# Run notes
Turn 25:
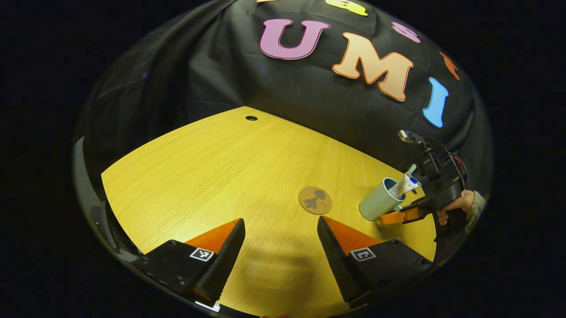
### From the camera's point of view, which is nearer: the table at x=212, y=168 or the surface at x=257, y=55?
table at x=212, y=168

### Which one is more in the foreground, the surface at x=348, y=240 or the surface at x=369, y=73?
surface at x=348, y=240

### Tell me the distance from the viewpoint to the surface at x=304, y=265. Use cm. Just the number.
16.9

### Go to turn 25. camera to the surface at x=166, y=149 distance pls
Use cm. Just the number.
28.7

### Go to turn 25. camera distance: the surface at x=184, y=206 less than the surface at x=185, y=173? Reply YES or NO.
YES

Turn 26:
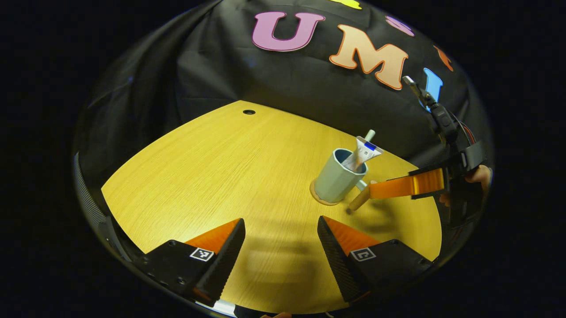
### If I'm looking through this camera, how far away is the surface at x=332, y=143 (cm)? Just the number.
49.9

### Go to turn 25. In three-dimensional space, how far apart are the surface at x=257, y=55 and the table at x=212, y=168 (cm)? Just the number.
64.5

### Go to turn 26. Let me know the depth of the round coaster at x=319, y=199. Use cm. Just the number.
27.2

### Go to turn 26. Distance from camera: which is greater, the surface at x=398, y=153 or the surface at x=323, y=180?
surface at x=398, y=153

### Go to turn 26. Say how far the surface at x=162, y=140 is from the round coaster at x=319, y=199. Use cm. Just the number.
44.7

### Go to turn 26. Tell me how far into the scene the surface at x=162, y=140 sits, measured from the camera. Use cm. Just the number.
29.3

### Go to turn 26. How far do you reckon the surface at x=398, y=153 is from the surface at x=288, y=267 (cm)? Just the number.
80.7

